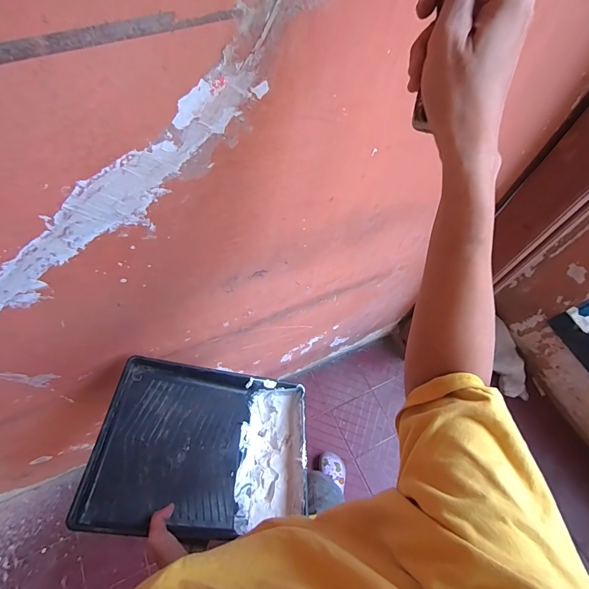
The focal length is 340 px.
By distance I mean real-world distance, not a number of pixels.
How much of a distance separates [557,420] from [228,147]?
5.671 ft

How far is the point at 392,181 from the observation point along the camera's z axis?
541 mm

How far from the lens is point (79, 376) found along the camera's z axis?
0.666 metres

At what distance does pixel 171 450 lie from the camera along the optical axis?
1.953ft

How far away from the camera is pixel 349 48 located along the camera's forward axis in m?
0.334

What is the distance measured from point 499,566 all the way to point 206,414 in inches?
21.72

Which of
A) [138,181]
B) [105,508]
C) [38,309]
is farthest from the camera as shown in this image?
[105,508]

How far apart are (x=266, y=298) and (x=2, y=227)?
448mm

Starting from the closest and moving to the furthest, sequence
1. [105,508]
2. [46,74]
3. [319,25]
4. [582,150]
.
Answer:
[46,74]
[319,25]
[105,508]
[582,150]

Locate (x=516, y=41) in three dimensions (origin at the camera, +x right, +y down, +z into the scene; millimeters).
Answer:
(130, -148, 201)

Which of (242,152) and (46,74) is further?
(242,152)

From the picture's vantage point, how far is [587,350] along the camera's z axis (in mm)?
1233

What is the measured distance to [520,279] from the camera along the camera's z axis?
1378 mm

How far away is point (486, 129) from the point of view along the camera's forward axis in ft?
0.720

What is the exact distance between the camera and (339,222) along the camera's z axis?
589 millimetres

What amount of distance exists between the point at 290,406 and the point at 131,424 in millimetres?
301

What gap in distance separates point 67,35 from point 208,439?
1.944ft

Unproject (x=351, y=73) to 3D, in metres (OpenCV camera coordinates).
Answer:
(0.060, -0.230, 0.358)

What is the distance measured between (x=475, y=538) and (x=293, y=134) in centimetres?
39.2

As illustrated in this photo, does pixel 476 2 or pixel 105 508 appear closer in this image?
pixel 476 2

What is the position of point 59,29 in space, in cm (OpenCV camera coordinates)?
(-16.2, -18.2, 23.7)

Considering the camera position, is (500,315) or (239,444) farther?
(500,315)

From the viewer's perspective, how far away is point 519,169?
0.697 metres
